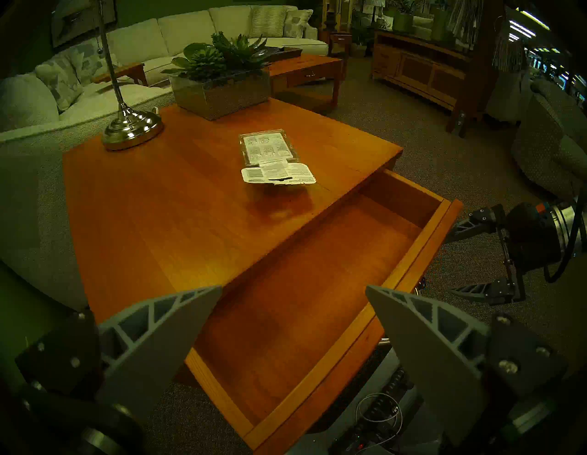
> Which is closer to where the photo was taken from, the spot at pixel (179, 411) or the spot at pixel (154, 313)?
the spot at pixel (154, 313)
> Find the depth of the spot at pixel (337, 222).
435 millimetres
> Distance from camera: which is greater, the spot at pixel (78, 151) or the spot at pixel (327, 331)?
the spot at pixel (78, 151)
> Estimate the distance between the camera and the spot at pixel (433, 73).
2071 millimetres
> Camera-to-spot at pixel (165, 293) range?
227 millimetres
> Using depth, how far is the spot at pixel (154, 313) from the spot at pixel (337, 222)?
390 millimetres
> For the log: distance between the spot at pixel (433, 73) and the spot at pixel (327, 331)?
2942 millimetres
